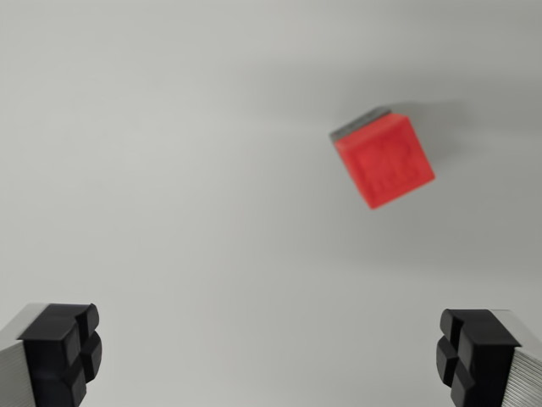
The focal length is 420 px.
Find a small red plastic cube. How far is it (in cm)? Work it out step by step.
Position in the image: (384, 161)
Edge pixels: (348, 172), (417, 137)
Span in pixels = sqrt((417 - 348)**2 + (172 - 137)**2) = 77 px
Physical span ~ 6.0 cm
Depth = focal length * physical span / span in pixels = 420 * 6.0 / 77 = 32.7 cm
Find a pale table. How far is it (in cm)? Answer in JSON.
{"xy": [170, 170], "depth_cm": 44.2}
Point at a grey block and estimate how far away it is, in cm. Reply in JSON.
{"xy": [362, 124], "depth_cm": 37.7}
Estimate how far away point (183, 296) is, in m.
0.47
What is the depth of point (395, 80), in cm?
41.6
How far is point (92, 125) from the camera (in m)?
0.43
